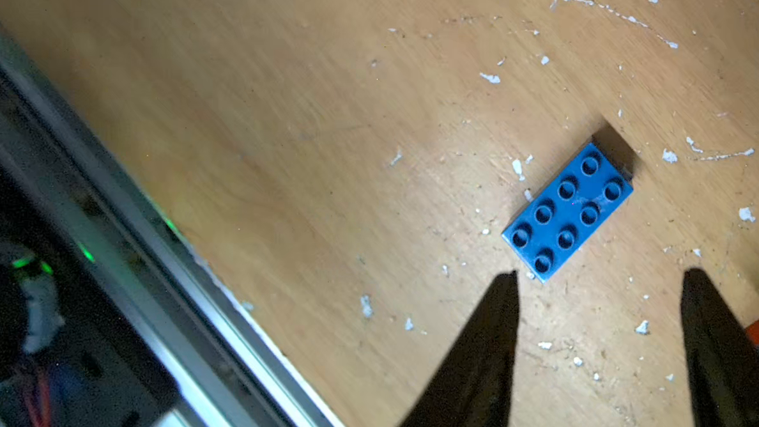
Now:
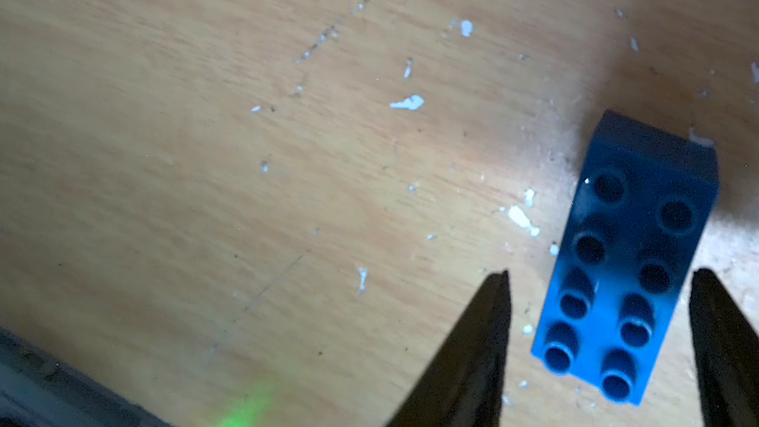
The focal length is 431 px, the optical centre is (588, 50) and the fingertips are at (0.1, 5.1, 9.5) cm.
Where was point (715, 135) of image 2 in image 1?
[634, 172]
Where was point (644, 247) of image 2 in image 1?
[589, 201]
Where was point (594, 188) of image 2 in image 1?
[582, 163]
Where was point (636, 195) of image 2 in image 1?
[598, 176]
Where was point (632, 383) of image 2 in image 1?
[549, 267]
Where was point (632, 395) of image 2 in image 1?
[546, 273]
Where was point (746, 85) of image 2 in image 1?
[658, 157]
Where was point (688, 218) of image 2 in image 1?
[615, 197]
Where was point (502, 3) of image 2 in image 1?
[569, 60]
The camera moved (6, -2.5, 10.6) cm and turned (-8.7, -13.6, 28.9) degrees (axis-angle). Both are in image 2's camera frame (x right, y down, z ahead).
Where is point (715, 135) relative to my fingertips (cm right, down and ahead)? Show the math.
Match in image 1: (634, 172)
Lens distortion: small, but non-square pixels can throw off triangulation
Depth by eye ≈ 11.2 cm
Right of the camera = (x − centre x) × depth / focal length = (715 − 588) × 11.2 / 431 = 3.3 cm
Down from the camera = (y − centre y) × depth / focal length = (135 − 50) × 11.2 / 431 = 2.2 cm
From the fingertips = (right, down, depth) − fingertips = (3.3, 2.2, 11.2) − (0.1, 5.1, 9.5) = (3.2, -2.9, 1.7) cm
If I closed now, would that point be between the fingertips? no
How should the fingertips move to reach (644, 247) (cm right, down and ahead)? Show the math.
Match in image 1: (589, 201)
Lens distortion: small
Without the rotation = (589, 201) rotated by (8.7, 13.6, -28.9) degrees = (746, 94)
Shift in y = 94 − 247 = -153 px
Pixels from centre = 94 − 50 = 44 px
Depth = (focal length × move down − pixels from centre × move ahead) / shift = (431 × (-2.5) − 44 × 10.6) / (-153) = (-1077.5 − 466.4) / (-153) = -1543.9 / (-153) = 10.1 cm
Right of the camera ≈ 1.3 cm
Down from the camera ≈ 4.3 cm
From the fingertips = (right, down, depth) − fingertips = (1.3, 4.3, 10.1) − (0.1, 5.1, 9.5) = (1.2, -0.8, 0.6) cm
If I closed now, would that point be between the fingertips? maybe
